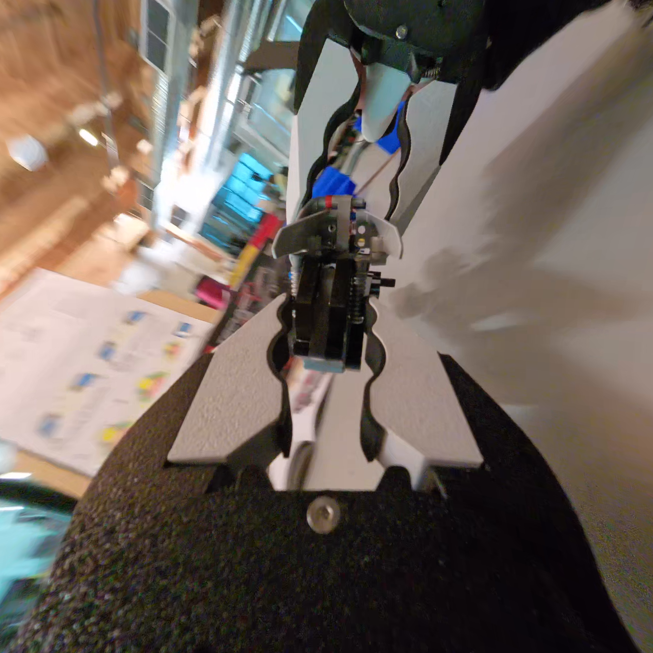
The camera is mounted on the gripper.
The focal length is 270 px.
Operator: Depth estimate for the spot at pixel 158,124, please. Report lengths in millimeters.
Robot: 3871 mm
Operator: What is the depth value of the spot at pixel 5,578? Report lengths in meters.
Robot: 2.717 m
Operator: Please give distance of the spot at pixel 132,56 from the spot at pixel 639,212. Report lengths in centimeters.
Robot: 546.5 cm
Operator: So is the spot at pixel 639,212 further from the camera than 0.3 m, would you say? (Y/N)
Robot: N
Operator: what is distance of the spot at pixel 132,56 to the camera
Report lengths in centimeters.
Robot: 350.7 cm
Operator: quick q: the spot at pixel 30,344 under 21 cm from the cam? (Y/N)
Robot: N
